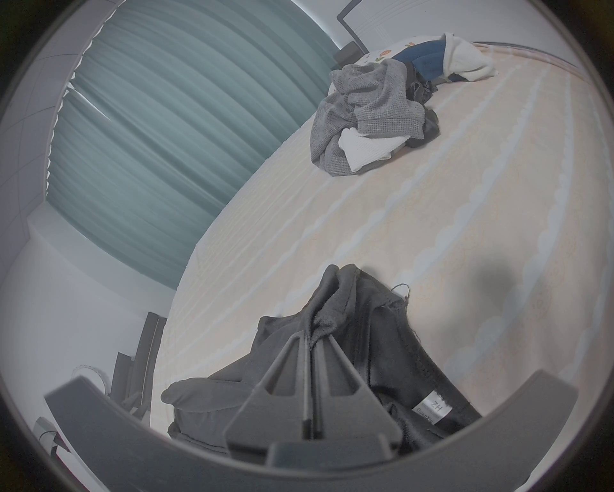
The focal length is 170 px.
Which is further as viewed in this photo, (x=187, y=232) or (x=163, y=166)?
(x=187, y=232)

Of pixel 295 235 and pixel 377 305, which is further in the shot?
pixel 295 235

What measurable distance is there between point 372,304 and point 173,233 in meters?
2.033

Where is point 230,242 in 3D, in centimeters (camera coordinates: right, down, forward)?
(-25.5, -1.4, 52.5)

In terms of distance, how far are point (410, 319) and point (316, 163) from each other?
0.327 metres

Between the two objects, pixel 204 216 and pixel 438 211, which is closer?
pixel 438 211

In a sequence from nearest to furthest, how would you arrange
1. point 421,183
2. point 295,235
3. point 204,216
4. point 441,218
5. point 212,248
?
point 441,218 → point 421,183 → point 295,235 → point 212,248 → point 204,216

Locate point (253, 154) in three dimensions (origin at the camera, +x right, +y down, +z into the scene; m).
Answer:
(-0.444, -0.760, 1.230)

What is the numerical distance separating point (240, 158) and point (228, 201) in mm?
412

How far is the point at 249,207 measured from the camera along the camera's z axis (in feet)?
1.964

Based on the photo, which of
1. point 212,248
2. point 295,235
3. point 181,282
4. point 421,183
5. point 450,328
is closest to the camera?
point 450,328

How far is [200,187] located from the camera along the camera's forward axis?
128.7 cm

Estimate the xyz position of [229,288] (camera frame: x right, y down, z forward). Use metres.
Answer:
(-0.175, 0.094, 0.348)

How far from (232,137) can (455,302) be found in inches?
60.11

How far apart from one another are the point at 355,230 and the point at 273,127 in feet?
4.449

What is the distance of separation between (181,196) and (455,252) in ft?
5.924

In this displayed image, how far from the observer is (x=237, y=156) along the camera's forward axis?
1209 mm

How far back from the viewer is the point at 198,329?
0.367 metres

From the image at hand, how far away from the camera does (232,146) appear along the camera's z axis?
1.148 m

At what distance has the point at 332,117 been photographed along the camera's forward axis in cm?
24.8

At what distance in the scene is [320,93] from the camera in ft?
3.373

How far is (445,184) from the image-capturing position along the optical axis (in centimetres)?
13.5

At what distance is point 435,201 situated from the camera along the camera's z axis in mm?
137
